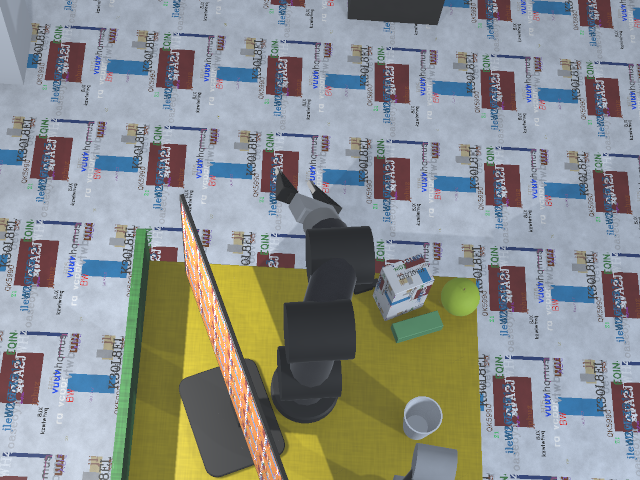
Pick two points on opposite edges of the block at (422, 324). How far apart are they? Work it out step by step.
Actual size ≈ 10.8 cm
Opposite edges: (393, 333), (440, 319)
Apparent size = √((440 − 393)² + (333 − 319)²) = 49 px
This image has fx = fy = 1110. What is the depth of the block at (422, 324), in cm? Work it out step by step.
Distance = focal length × actual size ÷ apparent size = 1110 × 10.8 ÷ 49 = 244.7 cm
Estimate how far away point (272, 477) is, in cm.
188.0
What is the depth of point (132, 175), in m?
3.449
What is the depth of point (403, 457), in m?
2.290
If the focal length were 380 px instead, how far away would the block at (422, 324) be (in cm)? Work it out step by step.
Distance = focal length × actual size ÷ apparent size = 380 × 10.8 ÷ 49 = 83.8 cm
